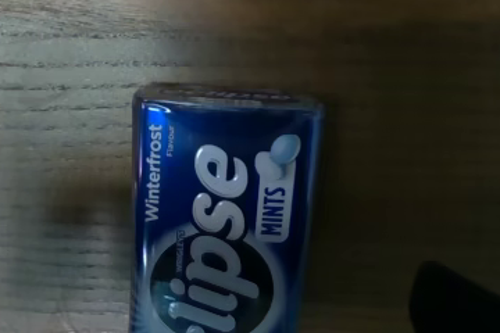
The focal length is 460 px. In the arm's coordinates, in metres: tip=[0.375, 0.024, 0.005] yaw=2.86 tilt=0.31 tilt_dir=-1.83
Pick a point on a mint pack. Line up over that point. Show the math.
Mint pack: pixel (227, 242)
Going straight down, the gripper lands at: (200, 260)
Error right in the image ≈ 0.006 m
Error up in the image ≈ 0.006 m
Image right, in the arm's axes = (cos(yaw), sin(yaw)) = (cos(2.86), sin(2.86)) = (-0.961, 0.278)
Image up, in the arm's axes = (-sin(yaw), cos(yaw)) = (-0.278, -0.961)
Move = error right × image right + error up × image up = 0.006 × (-0.961, 0.278) + 0.006 × (-0.278, -0.961) = (-0.007, -0.004) m
New position = tip + move = (0.375, 0.024) + (-0.007, -0.004) = (0.368, 0.020) m
Distance to move = √((-0.007)² + (-0.004)²) = 0.008 m
Lined up before the move (within 0.02 m)? 0.008 < 0.02, so yes
